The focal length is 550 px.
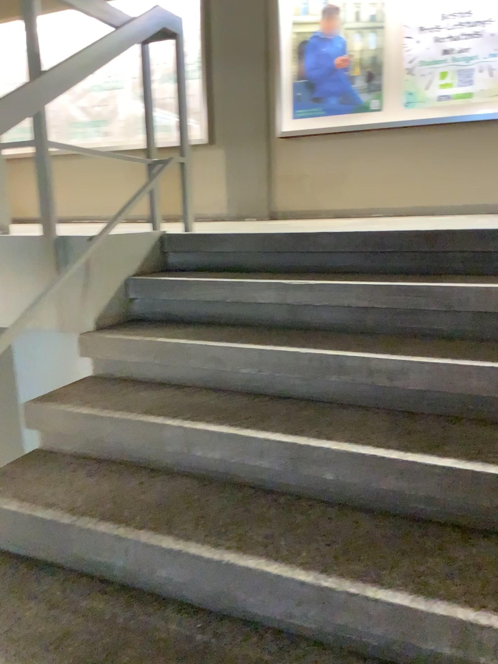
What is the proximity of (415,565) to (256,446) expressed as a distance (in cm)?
46

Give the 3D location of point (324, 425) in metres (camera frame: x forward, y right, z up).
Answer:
(1.48, 0.20, -0.27)

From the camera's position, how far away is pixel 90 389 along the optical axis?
6.01ft

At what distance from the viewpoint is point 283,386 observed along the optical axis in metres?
1.68

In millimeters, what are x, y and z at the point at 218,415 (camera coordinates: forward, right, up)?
(1597, -87, -262)

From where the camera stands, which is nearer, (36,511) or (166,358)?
(36,511)

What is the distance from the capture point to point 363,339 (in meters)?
1.74

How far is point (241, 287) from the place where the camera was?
1999 mm

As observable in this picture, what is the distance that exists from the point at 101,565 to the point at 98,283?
3.34 ft

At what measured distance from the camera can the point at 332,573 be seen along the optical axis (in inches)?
44.3

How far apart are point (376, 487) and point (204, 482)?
473mm

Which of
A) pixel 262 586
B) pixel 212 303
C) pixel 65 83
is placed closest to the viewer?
pixel 262 586

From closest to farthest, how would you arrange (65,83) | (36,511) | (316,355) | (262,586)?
(262,586), (36,511), (316,355), (65,83)

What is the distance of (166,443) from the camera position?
1.55 metres

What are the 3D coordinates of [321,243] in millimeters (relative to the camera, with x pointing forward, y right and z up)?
(2248, 301, 330)

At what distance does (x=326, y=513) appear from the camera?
1.35 meters

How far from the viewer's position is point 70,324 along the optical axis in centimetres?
194

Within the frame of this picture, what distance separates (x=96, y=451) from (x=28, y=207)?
51.2 inches

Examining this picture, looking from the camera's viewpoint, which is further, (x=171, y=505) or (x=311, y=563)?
(x=171, y=505)

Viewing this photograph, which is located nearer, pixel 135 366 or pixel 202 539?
pixel 202 539

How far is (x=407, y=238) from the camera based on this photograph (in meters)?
2.14

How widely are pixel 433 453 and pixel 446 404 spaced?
0.28 metres

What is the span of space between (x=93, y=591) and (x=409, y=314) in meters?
1.20
